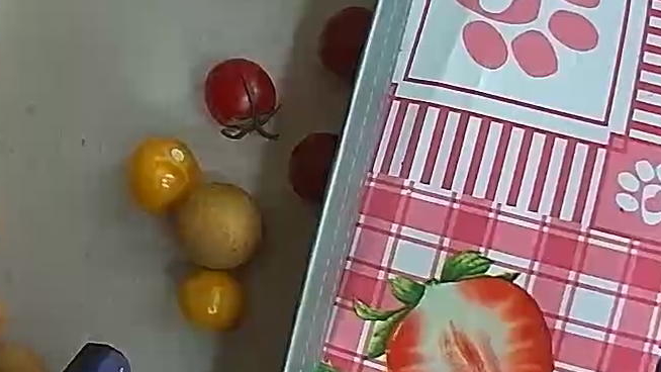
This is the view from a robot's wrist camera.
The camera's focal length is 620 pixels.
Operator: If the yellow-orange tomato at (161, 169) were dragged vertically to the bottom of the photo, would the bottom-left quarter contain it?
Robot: yes
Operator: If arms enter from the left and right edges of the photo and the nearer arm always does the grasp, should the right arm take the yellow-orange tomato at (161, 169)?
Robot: no
